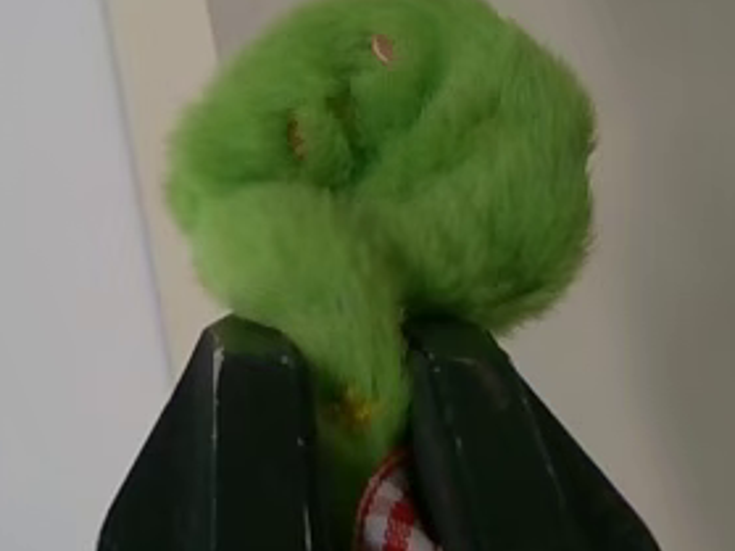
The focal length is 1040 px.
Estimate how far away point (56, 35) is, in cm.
58.7
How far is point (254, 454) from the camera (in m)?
0.070
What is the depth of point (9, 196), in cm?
57.7
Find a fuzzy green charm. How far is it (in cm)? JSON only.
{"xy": [378, 167], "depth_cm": 10.0}
